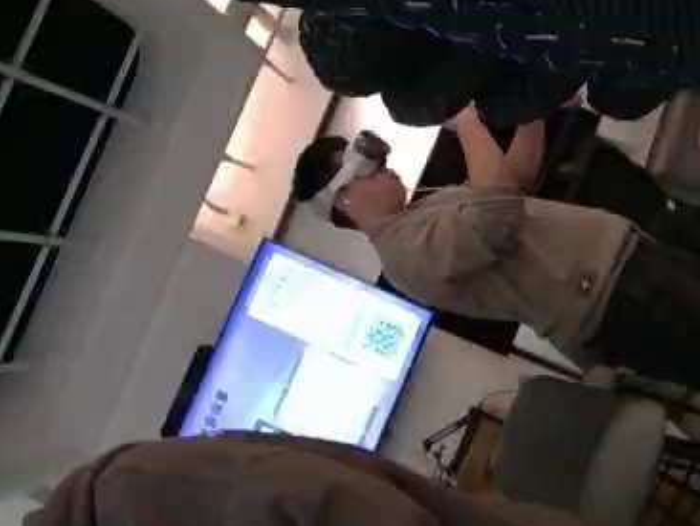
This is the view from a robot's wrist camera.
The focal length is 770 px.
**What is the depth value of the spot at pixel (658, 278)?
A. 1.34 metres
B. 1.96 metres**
A

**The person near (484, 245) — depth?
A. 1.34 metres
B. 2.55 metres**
A

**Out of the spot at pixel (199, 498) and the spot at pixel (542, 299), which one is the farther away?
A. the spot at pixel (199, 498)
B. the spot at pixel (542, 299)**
B

